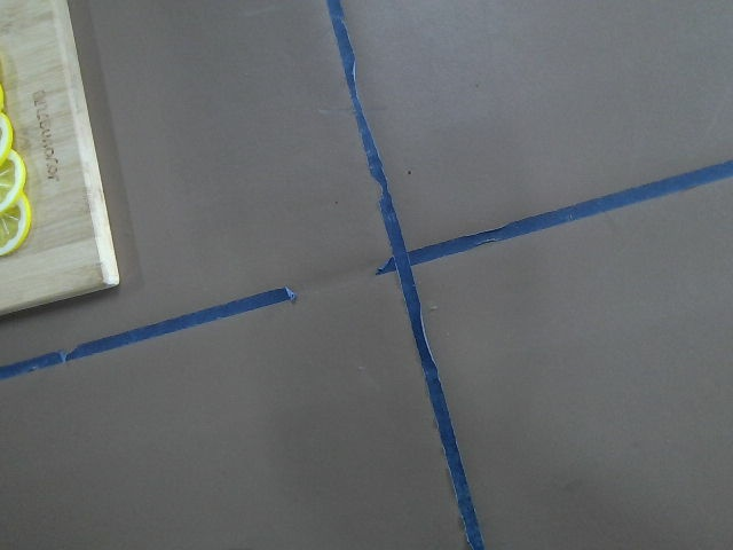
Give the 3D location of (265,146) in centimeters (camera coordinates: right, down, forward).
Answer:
(-7.5, -9.2, 38.4)

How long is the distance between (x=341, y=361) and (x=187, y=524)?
6.61 inches

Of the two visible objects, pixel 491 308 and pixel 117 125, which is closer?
pixel 491 308

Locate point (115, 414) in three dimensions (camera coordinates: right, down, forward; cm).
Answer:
(-19.1, 10.6, 39.9)

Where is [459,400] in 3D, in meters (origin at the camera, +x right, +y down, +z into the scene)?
(0.062, 0.086, 0.358)

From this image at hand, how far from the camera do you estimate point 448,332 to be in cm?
36.0

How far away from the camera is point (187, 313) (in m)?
0.391

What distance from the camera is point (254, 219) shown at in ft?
1.259

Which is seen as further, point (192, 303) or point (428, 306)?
point (192, 303)

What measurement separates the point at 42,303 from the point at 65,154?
0.369 ft

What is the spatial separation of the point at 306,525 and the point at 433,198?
24.5cm

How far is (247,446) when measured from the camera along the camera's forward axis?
381mm

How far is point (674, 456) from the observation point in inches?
13.21

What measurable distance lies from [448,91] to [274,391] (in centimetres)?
24.3

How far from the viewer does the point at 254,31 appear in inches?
15.25

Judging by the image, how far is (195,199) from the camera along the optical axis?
1.285 feet

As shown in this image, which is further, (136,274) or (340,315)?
(136,274)

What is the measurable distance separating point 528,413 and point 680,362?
0.329 ft

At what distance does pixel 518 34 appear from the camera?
357mm

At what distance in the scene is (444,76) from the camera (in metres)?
0.364
